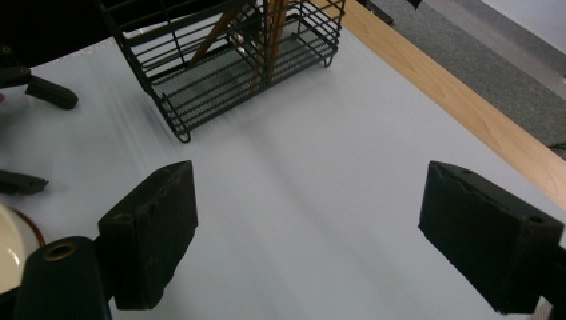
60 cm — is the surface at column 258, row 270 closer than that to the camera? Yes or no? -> yes
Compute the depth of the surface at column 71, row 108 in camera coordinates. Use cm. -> ~30.6 cm
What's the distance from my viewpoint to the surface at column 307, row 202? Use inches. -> ~10.4 in
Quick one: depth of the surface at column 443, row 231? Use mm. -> ~87 mm
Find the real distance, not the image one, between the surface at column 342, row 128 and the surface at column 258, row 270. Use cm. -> ~16.5 cm
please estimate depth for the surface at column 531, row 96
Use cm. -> ~122.4 cm
